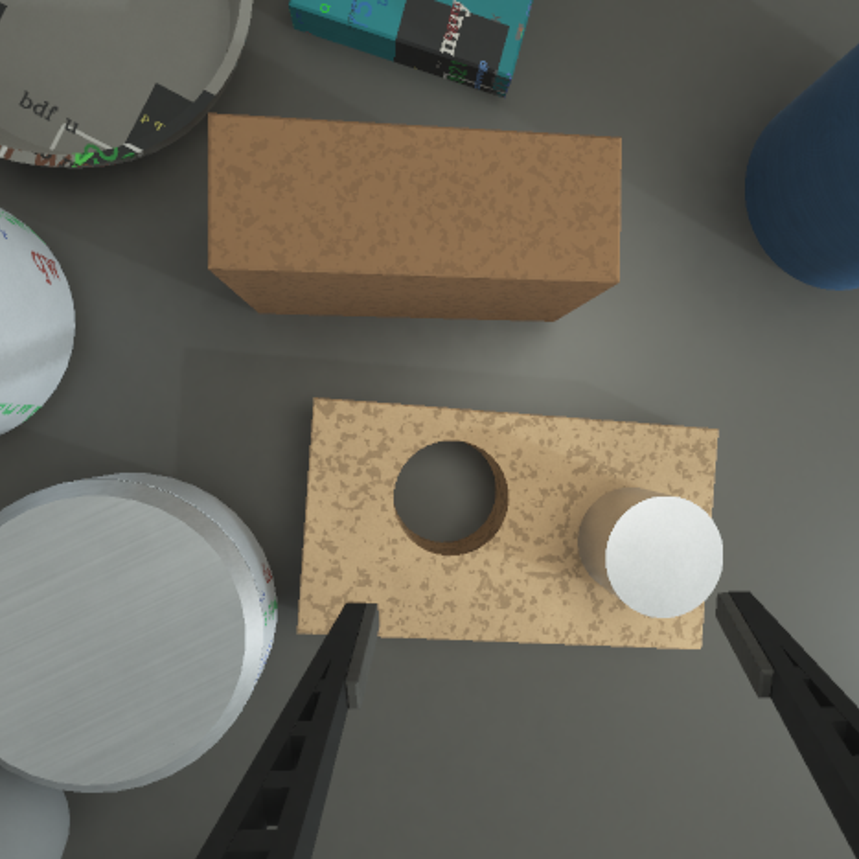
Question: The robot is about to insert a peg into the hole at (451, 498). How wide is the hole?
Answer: 0.034 meters

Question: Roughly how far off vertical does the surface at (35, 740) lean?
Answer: 90°

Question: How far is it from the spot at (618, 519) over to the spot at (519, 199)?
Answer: 0.084 meters

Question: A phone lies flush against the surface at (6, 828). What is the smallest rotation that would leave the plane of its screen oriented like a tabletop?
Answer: 49°

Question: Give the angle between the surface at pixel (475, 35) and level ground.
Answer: 0°

